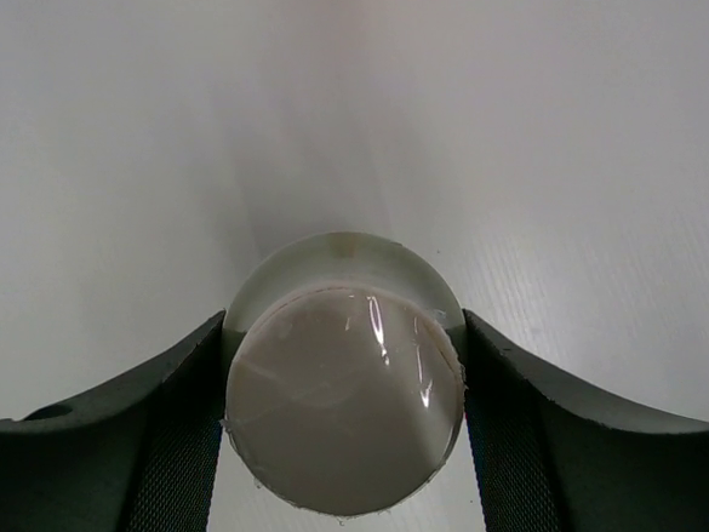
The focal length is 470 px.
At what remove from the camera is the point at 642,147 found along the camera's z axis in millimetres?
251

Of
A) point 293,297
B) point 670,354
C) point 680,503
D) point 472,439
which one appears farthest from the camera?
point 670,354

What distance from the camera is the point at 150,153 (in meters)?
0.26

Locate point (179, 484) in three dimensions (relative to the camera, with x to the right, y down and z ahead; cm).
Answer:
(-3.7, 4.6, 9.9)

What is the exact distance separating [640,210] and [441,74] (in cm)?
12.8

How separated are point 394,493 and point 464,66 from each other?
0.736ft

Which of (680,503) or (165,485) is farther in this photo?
(165,485)

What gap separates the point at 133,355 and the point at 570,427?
23.9 centimetres

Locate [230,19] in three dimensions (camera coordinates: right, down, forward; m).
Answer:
(-0.067, -0.134, 0.255)

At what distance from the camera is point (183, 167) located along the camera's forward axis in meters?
0.26

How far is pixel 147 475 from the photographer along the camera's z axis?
0.08m

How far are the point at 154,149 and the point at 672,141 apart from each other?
278 millimetres

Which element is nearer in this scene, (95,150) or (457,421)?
(457,421)

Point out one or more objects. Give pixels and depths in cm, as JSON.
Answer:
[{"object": "cream-white cylinder", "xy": [342, 413], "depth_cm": 9.8}]

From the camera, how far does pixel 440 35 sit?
0.25m

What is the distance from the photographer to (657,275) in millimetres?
250

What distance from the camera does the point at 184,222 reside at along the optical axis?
25.5 cm

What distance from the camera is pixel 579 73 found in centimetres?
25.2
